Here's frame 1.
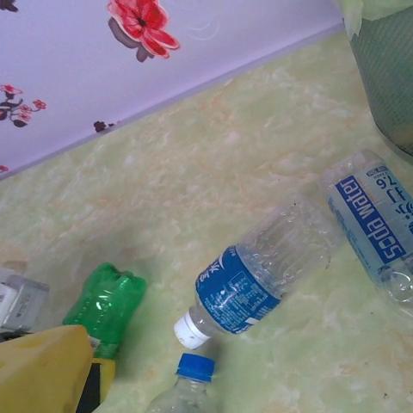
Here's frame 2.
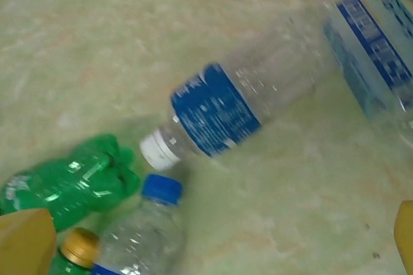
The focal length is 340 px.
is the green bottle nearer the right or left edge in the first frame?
left
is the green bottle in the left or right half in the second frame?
left
